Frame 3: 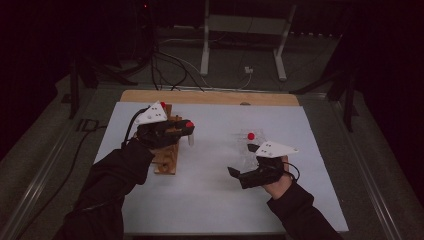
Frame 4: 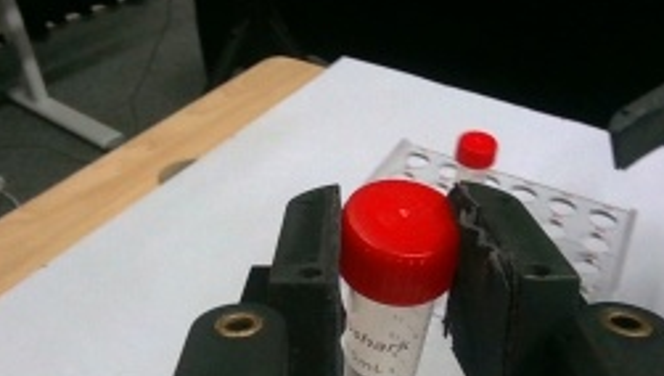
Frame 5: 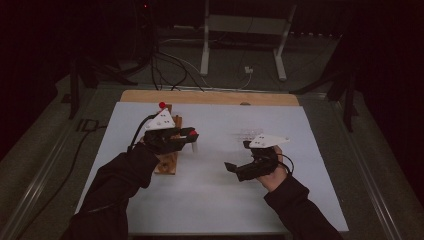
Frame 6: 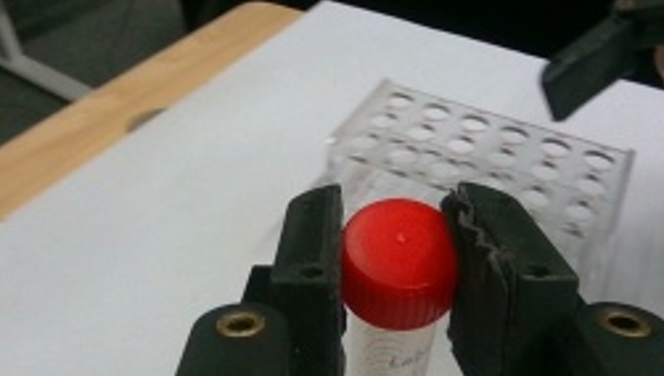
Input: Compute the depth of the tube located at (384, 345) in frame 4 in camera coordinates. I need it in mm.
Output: 99 mm
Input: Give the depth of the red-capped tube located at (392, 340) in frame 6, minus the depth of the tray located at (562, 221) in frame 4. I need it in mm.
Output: -240 mm
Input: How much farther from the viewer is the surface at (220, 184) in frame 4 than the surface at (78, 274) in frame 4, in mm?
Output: 83 mm
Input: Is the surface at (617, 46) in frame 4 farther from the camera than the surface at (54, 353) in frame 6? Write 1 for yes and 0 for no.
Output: 1
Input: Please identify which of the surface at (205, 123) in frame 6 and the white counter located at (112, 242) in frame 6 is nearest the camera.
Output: the white counter located at (112, 242) in frame 6
